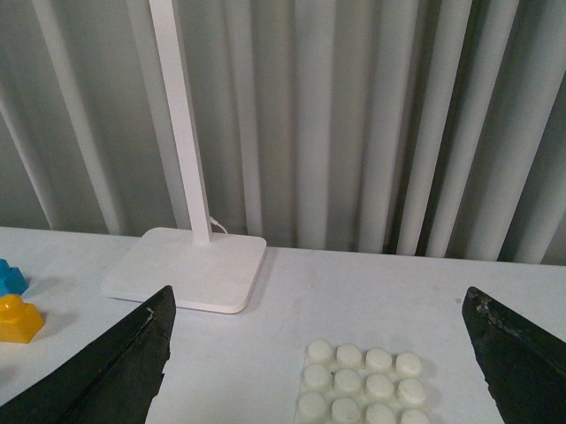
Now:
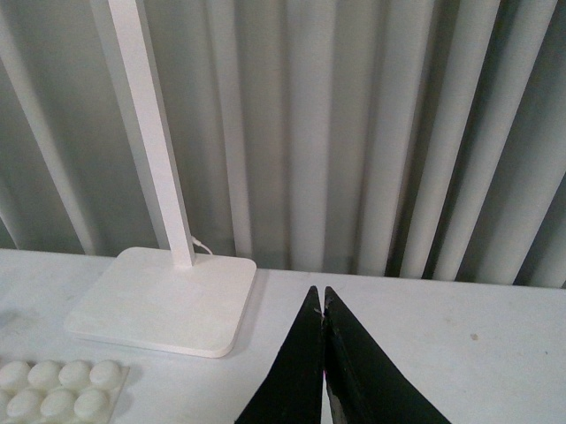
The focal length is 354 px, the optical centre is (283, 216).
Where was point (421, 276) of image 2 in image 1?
[414, 254]
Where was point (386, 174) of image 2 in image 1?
[380, 160]
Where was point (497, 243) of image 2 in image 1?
[480, 222]
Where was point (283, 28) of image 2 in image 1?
[292, 34]
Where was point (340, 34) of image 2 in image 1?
[340, 39]
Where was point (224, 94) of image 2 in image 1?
[240, 90]
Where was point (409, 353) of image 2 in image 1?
[399, 313]
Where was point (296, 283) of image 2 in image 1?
[302, 258]
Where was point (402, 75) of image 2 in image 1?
[393, 72]
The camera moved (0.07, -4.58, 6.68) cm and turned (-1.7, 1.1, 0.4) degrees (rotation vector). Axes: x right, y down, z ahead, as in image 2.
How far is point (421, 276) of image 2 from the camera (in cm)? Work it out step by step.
In image 1: (414, 254)
Lens distortion: small
With the camera's turn undone = (414, 254) rotated by (1.7, -1.1, -0.4) degrees = (406, 242)
Parallax in y = 242 − 276 = -34 px
Pixels from centre = 242 − 216 = 26 px
Depth = (focal length × move down − pixels from centre × move ahead) ÷ parallax = (354 × (-4.58) − 26 × 6.68) ÷ (-34) = (-1621.32 − 173.68) ÷ (-34) = -1795 ÷ (-34) = 52.8 cm
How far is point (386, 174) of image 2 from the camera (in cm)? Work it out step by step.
In image 1: (380, 160)
Lens distortion: small
With the camera's turn undone = (380, 160) rotated by (1.7, -1.1, -0.4) degrees = (373, 149)
Parallax in y = 149 − 174 = -25 px
Pixels from centre = 149 − 216 = -67 px
Depth = (focal length × move down − pixels from centre × move ahead) ÷ parallax = (354 × (-4.58) − (-67) × 6.68) ÷ (-25) = (-1621.32 − (-447.56)) ÷ (-25) = -1173.76 ÷ (-25) = 47.0 cm
